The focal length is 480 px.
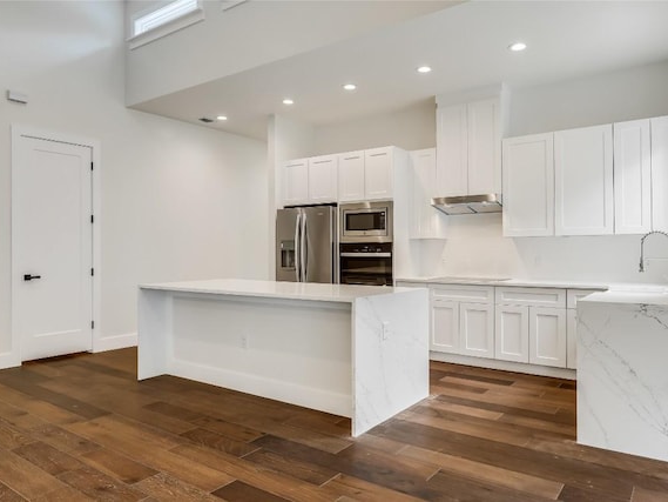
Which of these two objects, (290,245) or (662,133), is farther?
(290,245)

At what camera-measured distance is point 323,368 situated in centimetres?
335

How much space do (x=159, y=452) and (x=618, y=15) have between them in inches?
160

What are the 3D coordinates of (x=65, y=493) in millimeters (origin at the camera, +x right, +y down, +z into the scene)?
(-1234, 1112, 2260)

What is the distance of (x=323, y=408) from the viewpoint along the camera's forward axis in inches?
131

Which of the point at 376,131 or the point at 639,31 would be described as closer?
the point at 639,31

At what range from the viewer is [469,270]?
5.20m

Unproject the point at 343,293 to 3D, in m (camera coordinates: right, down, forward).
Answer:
(0.06, 0.28, 3.20)

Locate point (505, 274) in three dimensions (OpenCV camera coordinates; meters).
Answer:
(1.77, 0.24, 4.94)

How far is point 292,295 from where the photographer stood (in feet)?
10.5

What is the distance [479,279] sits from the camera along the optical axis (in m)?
4.88

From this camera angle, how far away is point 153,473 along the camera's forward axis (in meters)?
2.43

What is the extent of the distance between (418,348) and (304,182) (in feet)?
9.51

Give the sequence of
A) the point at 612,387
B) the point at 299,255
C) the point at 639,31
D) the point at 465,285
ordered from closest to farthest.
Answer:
1. the point at 612,387
2. the point at 639,31
3. the point at 465,285
4. the point at 299,255

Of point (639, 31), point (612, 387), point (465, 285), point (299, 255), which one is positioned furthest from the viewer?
point (299, 255)

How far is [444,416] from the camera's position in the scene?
10.5ft

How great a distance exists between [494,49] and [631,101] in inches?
58.3

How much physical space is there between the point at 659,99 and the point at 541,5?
1.81m

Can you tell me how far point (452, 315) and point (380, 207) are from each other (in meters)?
1.36

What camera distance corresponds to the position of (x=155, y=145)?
6.07 meters

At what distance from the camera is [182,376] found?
4.25m

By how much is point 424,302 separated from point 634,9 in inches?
97.3

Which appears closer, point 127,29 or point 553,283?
point 553,283
